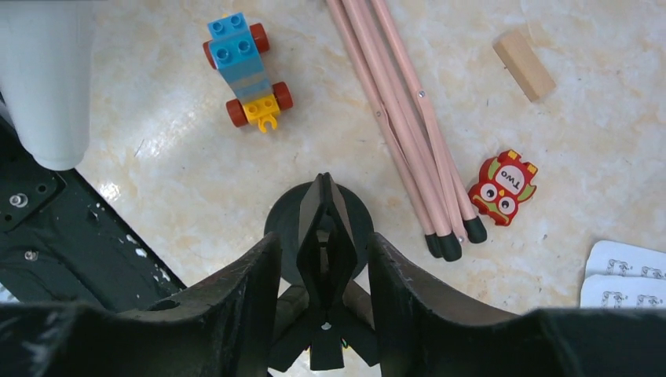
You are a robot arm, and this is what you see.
Question: Could you tell me the width of the red owl toy, in inches?
Answer: 2.1

Question: The red owl toy is how far from the camera, in inches?
Answer: 13.5

